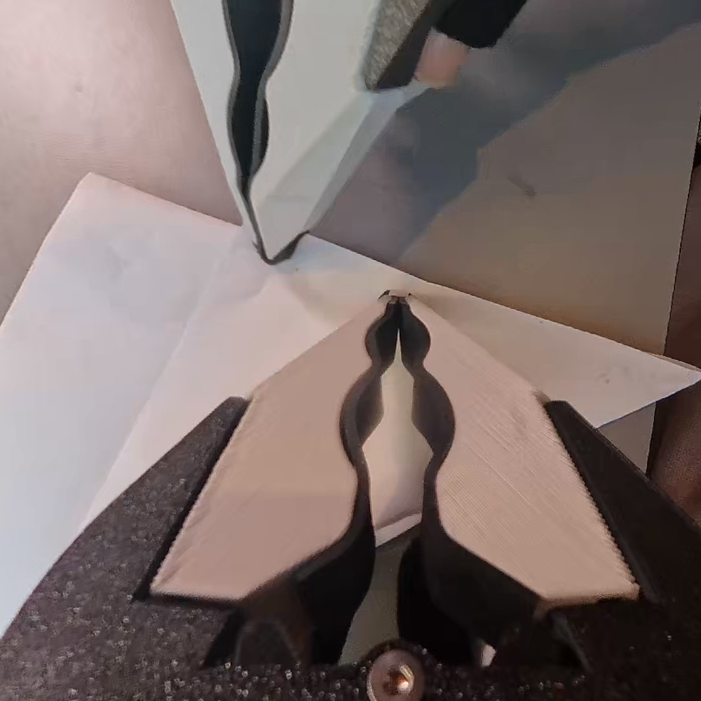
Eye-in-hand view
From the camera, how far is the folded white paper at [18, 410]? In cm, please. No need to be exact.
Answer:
16cm
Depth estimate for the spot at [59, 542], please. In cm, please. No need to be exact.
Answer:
15cm
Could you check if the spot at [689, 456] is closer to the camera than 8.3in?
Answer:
Yep
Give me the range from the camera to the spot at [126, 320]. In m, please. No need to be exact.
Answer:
0.16m
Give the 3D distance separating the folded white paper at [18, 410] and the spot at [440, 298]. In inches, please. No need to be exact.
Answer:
5in
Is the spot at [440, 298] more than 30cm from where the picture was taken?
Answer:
Nope
